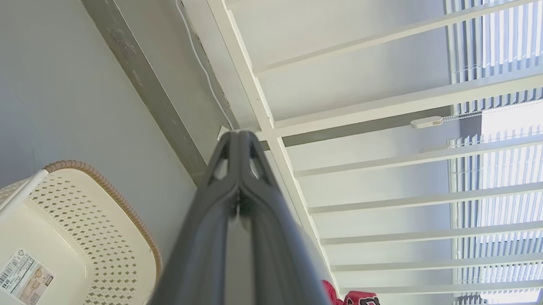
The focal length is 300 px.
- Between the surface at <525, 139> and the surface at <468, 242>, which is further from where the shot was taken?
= surface at <468, 242>
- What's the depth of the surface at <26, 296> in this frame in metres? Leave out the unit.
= 0.407
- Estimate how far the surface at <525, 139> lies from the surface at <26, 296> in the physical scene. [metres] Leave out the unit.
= 1.235
